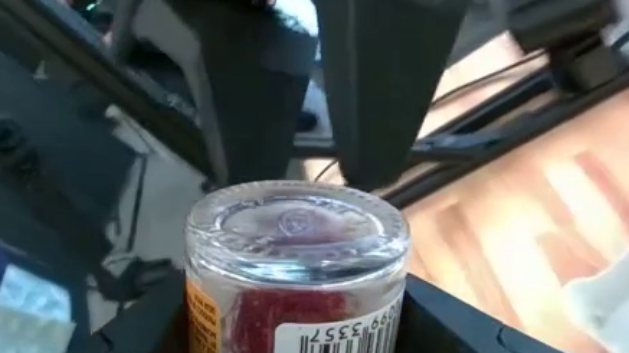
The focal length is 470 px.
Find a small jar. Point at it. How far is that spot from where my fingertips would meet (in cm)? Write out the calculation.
Where the fingertips would meet: at (293, 293), depth ~ 10.9 cm
Small jar: at (301, 244), depth ~ 7.7 cm
Ahead = object depth - fingertip depth = 7.7 - 10.9 = -3.2 cm
Right of the fingertips ~ -0.2 cm
Down from the fingertips ~ -1.3 cm
Total distance = sqrt(ahead**2 + right**2 + down**2) = sqrt((-3.2)**2 + (-0.2)**2 + (-1.3)**2) = 3.5 cm
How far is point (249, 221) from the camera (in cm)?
8.4
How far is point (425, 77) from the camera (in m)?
0.083
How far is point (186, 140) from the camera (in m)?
0.486
